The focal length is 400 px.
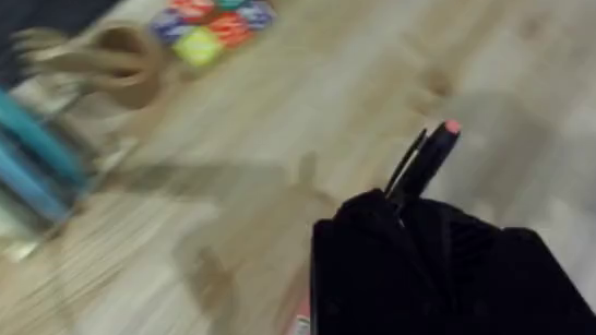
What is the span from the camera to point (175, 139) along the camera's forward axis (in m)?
0.379

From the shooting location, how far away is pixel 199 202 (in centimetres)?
37.2

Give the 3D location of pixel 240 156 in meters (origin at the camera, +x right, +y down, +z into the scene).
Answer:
(-0.056, -0.011, 0.389)

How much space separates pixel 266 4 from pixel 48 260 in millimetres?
303

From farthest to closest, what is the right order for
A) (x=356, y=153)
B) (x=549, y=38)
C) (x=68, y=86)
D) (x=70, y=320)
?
1. (x=549, y=38)
2. (x=356, y=153)
3. (x=68, y=86)
4. (x=70, y=320)

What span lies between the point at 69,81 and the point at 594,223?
1.914ft

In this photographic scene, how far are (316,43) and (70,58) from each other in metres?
0.239

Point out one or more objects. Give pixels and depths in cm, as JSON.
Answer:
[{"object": "black pen", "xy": [424, 156], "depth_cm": 19.5}]

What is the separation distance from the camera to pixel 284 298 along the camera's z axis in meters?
0.372

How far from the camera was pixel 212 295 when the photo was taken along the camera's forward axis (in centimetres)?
35.9

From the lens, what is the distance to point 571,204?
46.1 cm

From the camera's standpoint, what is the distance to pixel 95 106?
369 mm

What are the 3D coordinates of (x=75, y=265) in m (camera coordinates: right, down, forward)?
(-0.190, 0.084, 0.340)

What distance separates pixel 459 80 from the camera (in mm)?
458

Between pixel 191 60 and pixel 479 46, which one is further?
pixel 479 46

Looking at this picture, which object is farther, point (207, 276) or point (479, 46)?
point (479, 46)

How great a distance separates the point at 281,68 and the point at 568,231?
0.376 meters

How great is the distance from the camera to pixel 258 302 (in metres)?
0.366
